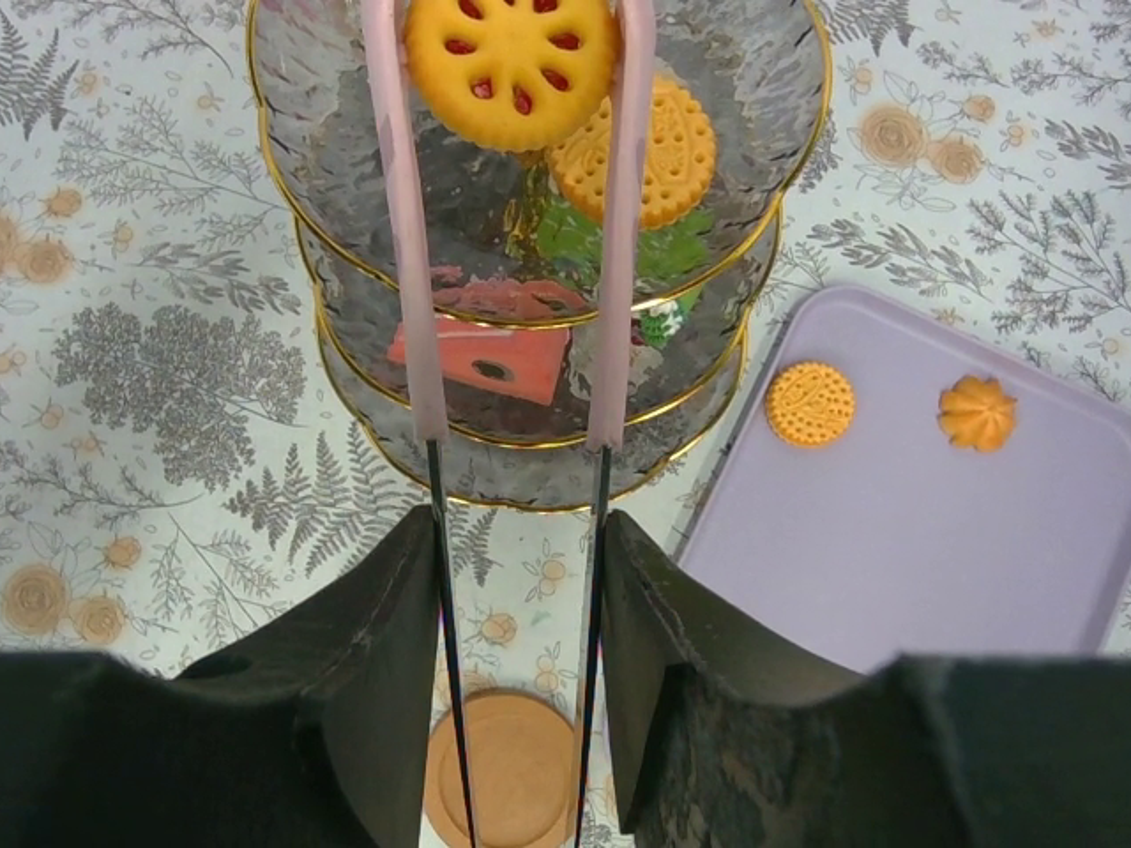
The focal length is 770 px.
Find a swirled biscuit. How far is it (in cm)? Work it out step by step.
Location: (978, 412)
Edges: (941, 413), (1015, 413)
Size in pixels = 1015 - 941 = 74 px
True size ~ 3.9 cm
Depth = focal length * true size / size in pixels = 770 * 3.9 / 74 = 40.6 cm
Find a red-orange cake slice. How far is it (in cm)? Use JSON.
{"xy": [485, 354], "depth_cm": 29.5}
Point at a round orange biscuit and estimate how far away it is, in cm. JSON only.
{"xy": [674, 156], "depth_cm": 21.3}
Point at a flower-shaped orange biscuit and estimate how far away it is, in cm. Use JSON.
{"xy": [511, 62], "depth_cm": 12.0}
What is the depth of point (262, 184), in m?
0.47
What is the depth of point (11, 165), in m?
0.47
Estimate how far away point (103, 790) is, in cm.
3.7
